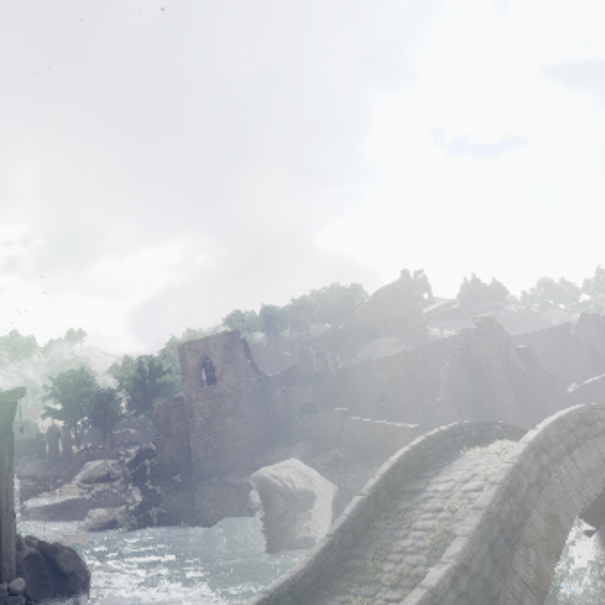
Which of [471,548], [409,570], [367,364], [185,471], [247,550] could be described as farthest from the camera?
[367,364]

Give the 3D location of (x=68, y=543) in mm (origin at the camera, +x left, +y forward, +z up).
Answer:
(15134, 37133, -15149)

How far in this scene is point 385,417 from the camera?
2386 inches

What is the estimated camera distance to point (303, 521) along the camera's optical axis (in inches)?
1289

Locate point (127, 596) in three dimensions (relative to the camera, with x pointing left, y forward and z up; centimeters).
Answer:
(616, 2054, -991)

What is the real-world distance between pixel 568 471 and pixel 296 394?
42044 mm

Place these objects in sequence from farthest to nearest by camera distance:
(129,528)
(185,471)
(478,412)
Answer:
(185,471)
(478,412)
(129,528)

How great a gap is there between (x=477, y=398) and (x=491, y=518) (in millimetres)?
36423

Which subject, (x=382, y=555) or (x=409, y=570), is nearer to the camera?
(x=409, y=570)

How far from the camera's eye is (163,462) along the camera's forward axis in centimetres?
5495

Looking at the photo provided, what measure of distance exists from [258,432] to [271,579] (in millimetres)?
26108

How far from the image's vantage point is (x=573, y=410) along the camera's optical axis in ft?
50.0

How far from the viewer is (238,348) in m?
52.3

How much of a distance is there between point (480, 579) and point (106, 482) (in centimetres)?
5105

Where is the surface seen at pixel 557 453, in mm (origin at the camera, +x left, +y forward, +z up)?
(-5403, 14409, -3163)

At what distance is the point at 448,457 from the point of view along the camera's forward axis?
1757cm

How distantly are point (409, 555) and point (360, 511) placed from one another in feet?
6.41

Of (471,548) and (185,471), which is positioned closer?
(471,548)

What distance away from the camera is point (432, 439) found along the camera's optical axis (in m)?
17.6

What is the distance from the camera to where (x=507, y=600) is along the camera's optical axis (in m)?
12.1

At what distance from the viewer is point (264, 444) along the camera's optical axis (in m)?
51.7

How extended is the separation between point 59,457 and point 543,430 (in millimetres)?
75897

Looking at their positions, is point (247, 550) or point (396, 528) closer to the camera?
point (396, 528)
